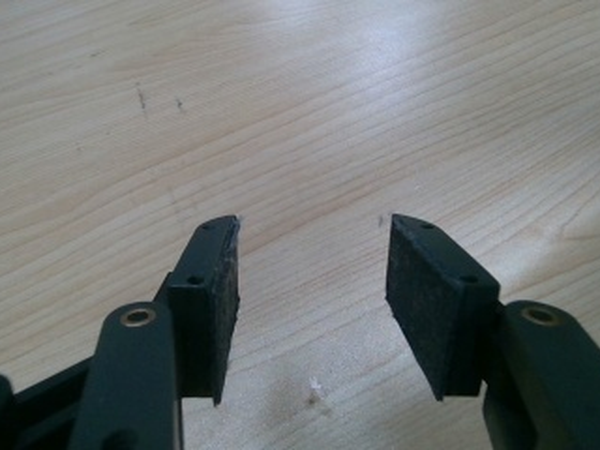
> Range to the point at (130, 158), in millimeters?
About 217 mm
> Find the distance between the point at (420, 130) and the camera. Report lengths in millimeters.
About 211 mm
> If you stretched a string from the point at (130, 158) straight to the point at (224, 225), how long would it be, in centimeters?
About 14.1 cm
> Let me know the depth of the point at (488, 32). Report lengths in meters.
About 0.252 m
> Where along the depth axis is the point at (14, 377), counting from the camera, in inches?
About 6.0 in
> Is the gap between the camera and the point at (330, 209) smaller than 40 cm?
Yep
